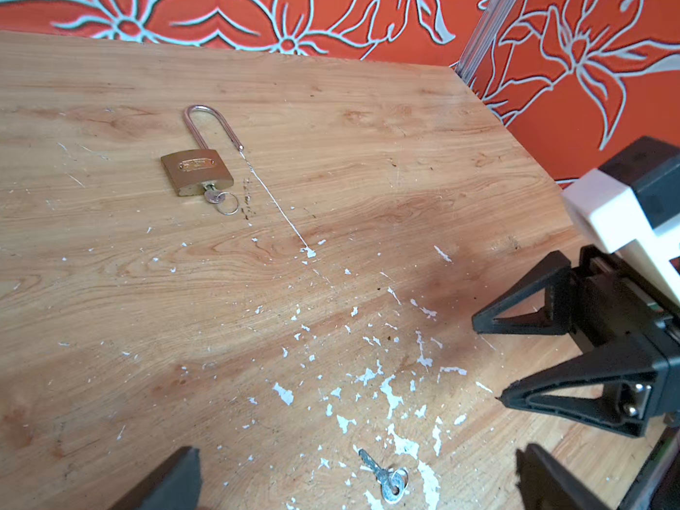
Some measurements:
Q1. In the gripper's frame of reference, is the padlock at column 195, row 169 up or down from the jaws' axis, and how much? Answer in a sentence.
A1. The up/down move of the end effector in its own frame that lines it up with the padlock at column 195, row 169 is 2.7 cm up.

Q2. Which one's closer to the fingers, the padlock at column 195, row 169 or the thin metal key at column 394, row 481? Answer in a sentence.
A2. Weighing the padlock at column 195, row 169 against the thin metal key at column 394, row 481, the one closer to the hand is the thin metal key.

